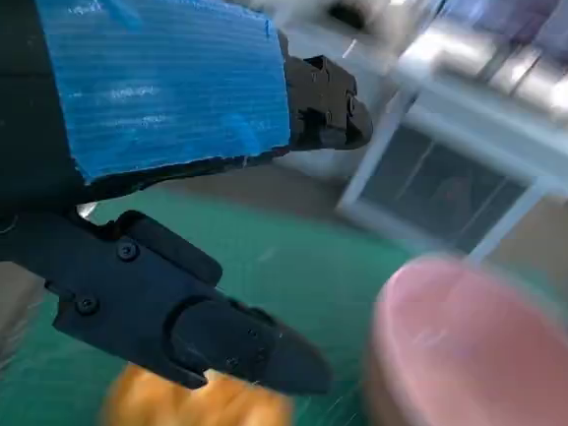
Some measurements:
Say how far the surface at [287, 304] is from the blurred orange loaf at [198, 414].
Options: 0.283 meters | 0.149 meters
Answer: 0.149 meters
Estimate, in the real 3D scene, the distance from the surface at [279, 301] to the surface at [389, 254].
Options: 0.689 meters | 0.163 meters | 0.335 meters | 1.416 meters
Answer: 0.163 meters
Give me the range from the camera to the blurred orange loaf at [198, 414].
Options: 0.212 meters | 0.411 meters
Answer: 0.212 meters
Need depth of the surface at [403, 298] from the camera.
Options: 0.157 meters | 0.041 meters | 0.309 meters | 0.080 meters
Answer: 0.309 meters
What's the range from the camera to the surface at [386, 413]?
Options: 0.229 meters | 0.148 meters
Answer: 0.229 meters
